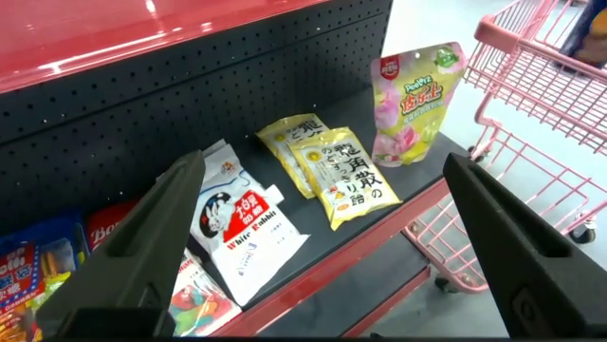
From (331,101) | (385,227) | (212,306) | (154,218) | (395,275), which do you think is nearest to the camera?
(154,218)

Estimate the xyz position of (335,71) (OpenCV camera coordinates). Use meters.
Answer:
(0.072, -0.225, 0.660)

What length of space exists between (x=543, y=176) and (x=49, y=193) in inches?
58.81

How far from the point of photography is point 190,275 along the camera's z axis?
16.59 inches

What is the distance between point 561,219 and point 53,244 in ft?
4.49

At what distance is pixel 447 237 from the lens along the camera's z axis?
3.200 ft

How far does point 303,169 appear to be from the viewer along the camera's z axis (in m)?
0.55

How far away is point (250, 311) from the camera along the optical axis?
1.416 ft

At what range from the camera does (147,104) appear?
47.6 cm

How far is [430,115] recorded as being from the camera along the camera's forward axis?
1.793ft

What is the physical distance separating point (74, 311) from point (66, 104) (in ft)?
1.49

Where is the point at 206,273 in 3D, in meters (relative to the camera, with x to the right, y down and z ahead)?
(-0.131, 0.131, 0.430)

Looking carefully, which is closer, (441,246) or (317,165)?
(317,165)

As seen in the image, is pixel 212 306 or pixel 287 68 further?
pixel 287 68

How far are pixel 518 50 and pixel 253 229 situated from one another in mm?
511

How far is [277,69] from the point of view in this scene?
1.886ft

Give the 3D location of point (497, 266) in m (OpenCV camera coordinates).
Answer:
(0.057, 0.026, 0.090)

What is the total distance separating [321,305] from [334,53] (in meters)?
0.61

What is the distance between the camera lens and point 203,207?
470 millimetres

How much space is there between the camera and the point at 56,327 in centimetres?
6.3

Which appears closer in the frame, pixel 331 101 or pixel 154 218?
pixel 154 218

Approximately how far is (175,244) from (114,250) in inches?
0.80

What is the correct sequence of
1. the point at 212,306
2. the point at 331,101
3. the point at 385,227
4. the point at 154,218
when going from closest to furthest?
the point at 154,218 → the point at 212,306 → the point at 385,227 → the point at 331,101
